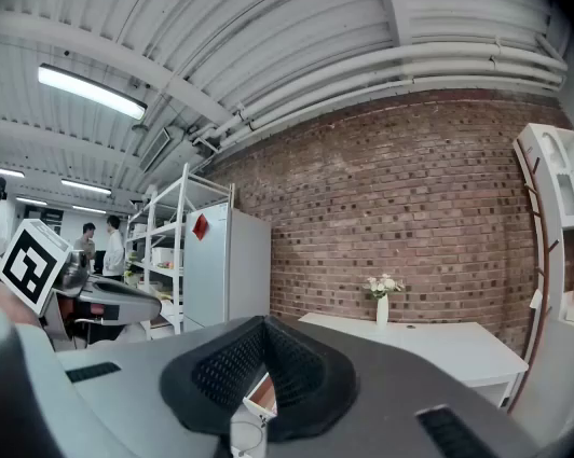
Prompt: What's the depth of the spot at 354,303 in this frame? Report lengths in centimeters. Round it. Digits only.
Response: 108

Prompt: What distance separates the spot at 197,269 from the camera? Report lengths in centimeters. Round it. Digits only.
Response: 104

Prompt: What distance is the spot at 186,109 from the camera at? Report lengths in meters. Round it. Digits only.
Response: 1.56

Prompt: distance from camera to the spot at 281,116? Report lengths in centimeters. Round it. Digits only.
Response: 145

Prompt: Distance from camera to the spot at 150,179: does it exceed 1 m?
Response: yes

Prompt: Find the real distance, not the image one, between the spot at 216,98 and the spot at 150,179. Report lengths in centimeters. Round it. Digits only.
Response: 267

